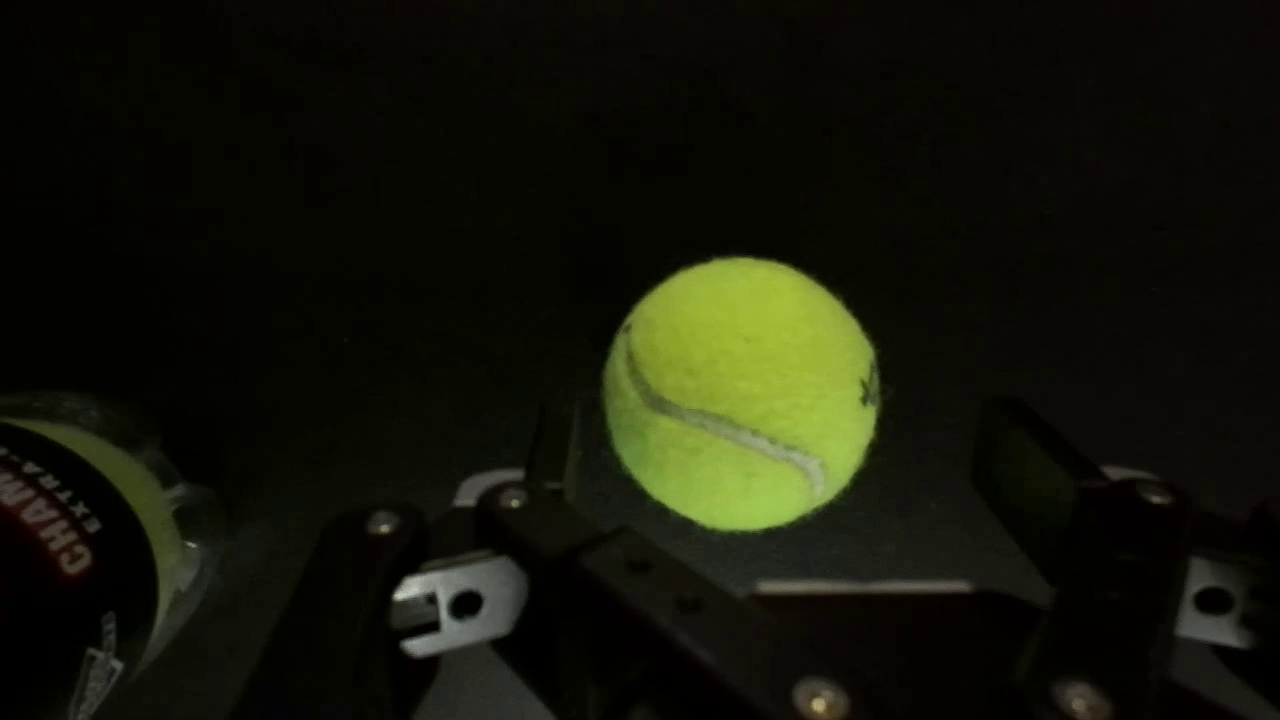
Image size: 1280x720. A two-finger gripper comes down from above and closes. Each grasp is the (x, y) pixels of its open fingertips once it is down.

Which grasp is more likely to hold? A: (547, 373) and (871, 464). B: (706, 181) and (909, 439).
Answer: A

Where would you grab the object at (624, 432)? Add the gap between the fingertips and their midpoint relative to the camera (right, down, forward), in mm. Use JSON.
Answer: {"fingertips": [[630, 525], [828, 241]], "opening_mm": 87, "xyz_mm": [21, 6, 184]}

